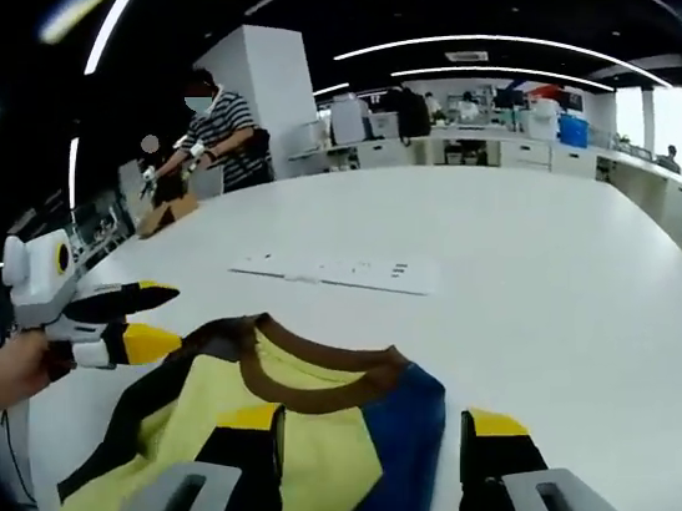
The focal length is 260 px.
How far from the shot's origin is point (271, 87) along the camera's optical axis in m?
2.248

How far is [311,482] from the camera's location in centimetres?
10.2

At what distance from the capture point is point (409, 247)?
12.39 inches

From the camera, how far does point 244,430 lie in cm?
7.7

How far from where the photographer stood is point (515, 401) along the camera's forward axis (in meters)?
0.116

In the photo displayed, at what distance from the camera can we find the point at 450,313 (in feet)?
0.661

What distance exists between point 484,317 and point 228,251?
426 millimetres

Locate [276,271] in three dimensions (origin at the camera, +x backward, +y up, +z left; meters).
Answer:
(-0.334, -0.019, 0.084)

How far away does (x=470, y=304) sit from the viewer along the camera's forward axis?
20.3cm

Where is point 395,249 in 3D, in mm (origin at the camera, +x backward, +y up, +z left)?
(-315, 7, -66)

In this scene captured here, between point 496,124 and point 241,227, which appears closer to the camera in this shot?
point 241,227

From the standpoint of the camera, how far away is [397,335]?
195mm

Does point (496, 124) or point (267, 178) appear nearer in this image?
point (267, 178)

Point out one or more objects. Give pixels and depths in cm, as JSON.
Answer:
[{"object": "striped shirt", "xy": [226, 125], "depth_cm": 118.1}, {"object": "desk", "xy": [556, 288], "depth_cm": 18.8}]

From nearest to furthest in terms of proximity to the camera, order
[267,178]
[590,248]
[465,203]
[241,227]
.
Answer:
[590,248]
[465,203]
[241,227]
[267,178]

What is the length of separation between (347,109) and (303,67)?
4.124 feet

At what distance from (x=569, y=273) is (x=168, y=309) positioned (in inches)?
19.98

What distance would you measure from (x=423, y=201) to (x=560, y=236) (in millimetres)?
247
